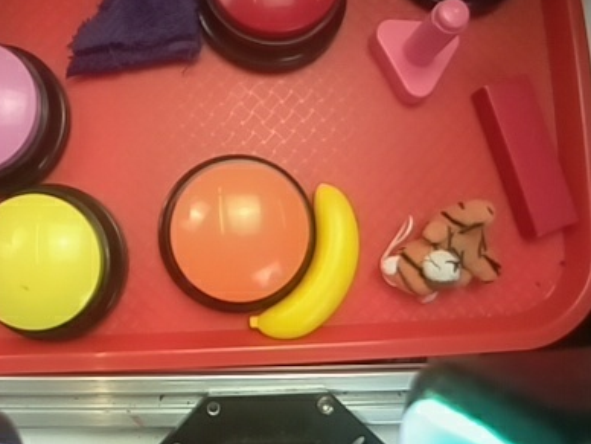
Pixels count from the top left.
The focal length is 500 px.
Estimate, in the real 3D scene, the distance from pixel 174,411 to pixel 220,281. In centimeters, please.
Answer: approx 8.1 centimeters
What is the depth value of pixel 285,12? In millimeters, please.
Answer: I'd say 271 millimeters.
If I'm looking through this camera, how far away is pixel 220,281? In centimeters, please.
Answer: It's roughly 25.4 centimeters from the lens.
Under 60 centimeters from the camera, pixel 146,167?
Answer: yes
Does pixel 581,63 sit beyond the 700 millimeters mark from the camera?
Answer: no
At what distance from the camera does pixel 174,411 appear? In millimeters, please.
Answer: It's roughly 267 millimeters from the lens.
